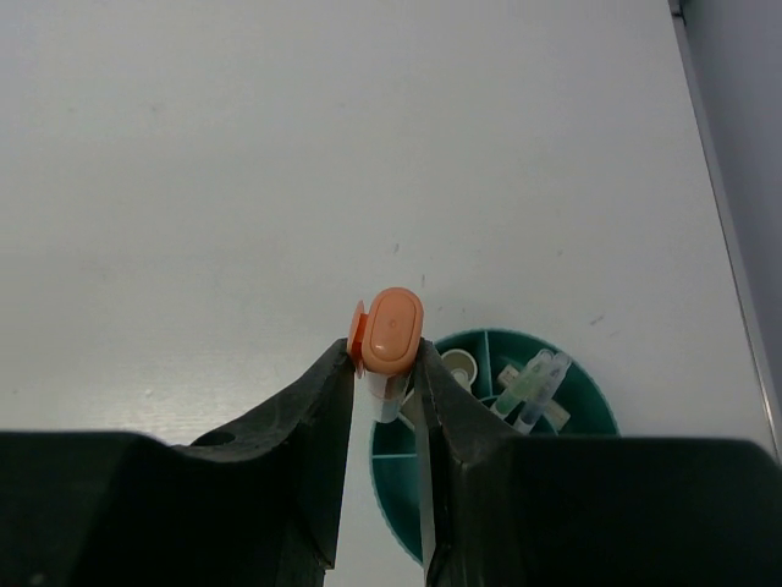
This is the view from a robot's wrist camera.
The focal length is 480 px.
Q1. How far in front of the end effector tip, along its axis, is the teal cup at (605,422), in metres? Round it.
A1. 0.04 m

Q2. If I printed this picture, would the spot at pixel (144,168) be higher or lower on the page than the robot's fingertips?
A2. Higher

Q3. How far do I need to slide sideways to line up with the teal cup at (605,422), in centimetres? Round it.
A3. 13 cm right

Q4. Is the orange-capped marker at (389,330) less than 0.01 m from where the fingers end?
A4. No

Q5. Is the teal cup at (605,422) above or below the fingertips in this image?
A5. Below

